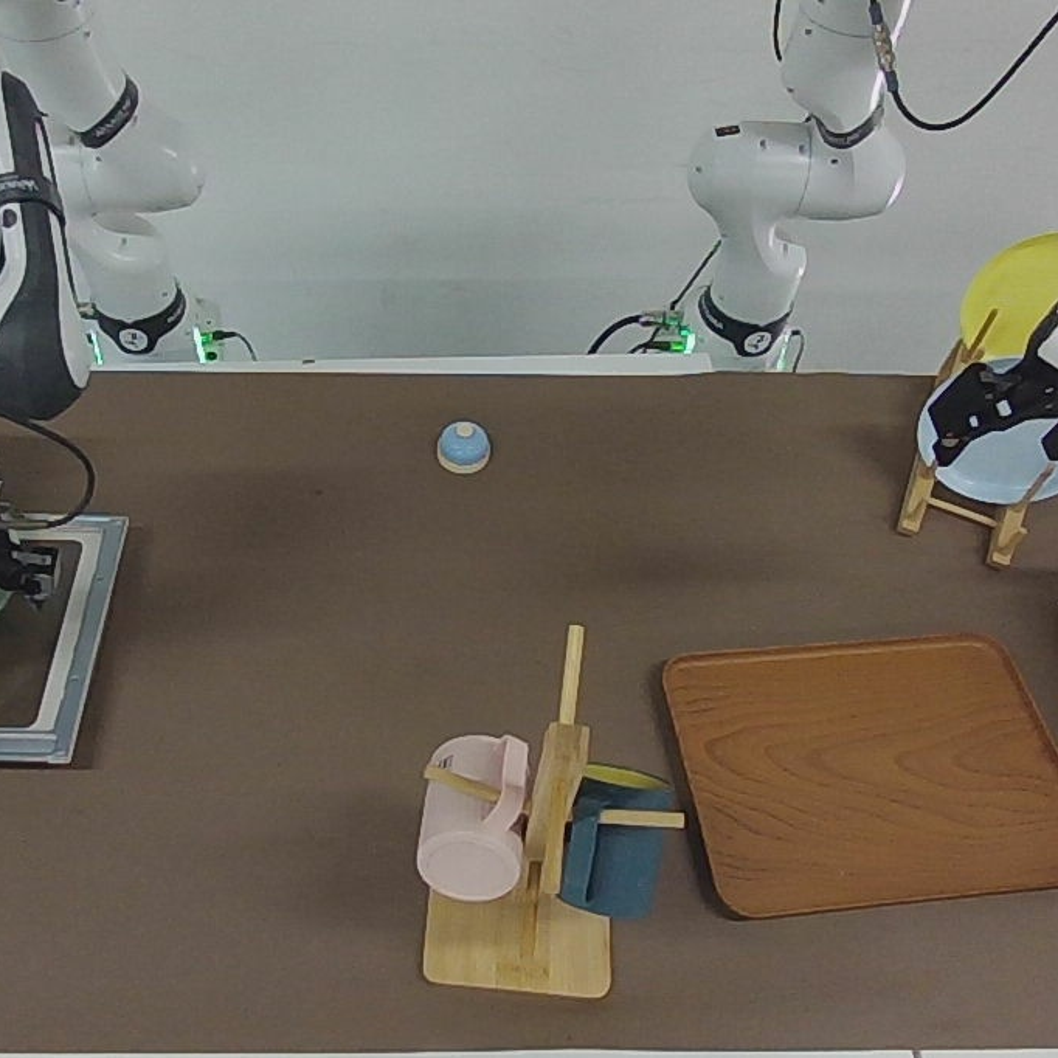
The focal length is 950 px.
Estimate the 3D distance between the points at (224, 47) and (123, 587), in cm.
95.4
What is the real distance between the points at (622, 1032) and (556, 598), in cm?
43.5
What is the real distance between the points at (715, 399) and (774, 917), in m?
0.65
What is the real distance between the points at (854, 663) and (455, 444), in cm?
50.1
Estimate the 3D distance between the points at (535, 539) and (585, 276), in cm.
99.2
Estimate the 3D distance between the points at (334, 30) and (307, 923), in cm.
131.8
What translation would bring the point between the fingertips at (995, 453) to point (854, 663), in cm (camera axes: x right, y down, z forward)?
-1.8, 19.4, 22.3
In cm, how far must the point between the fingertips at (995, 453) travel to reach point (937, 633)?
30.6
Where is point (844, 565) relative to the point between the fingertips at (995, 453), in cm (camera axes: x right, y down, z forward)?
0.5, 9.3, 29.9
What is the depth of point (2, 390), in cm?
68.5
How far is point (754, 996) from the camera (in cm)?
80.8
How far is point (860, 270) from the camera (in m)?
1.91
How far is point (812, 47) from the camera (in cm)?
99.9
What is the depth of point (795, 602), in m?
1.04
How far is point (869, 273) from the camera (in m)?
1.92
